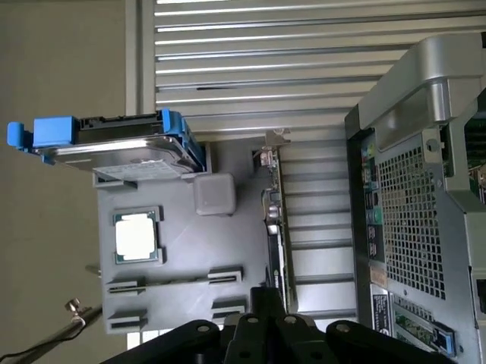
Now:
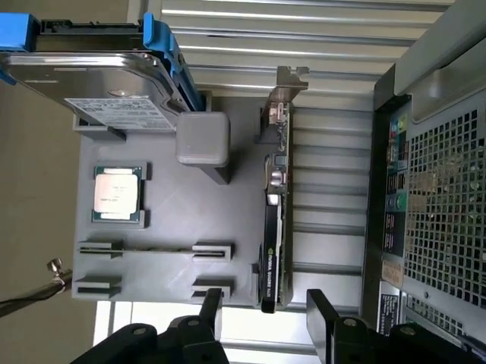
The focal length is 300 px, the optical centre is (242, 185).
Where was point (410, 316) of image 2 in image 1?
[398, 311]
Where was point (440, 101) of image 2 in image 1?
[397, 134]
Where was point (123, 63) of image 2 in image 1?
[146, 144]
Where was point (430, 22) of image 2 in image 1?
[384, 59]
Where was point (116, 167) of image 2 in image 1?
[132, 213]
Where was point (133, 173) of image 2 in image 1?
[148, 217]
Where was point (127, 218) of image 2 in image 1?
[147, 256]
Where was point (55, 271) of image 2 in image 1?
[74, 311]
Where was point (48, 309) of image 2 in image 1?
[57, 349]
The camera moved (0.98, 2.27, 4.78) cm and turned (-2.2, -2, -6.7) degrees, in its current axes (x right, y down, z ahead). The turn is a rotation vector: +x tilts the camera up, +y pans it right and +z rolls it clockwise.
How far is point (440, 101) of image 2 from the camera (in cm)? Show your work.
Same point in image 1: (397, 134)
Lens distortion: small
With the camera's turn undone = (397, 134) rotated by (2.2, 2, 6.7) degrees = (417, 141)
Shift in y = 141 - 101 = 40 px
Pixels from centre = 141 - 185 = -44 px
Depth = (focal length × move down - pixels from centre × move ahead) / shift = (300 × 2.27 - (-44) × 4.78) / 40 = (681 - (-210.32)) / 40 = 891.32 / 40 = 22.3 cm
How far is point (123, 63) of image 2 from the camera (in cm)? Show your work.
Same point in image 1: (146, 144)
Lens distortion: small
With the camera's turn undone = (146, 144) rotated by (2.2, 2, 6.7) degrees = (163, 122)
Shift in y = 122 - 63 = 59 px
Pixels from centre = 122 - 185 = -63 px
Depth = (focal length × move down - pixels from centre × move ahead) / shift = (300 × 2.27 - (-63) × 4.78) / 59 = (681 - (-301.14)) / 59 = 982.14 / 59 = 16.6 cm
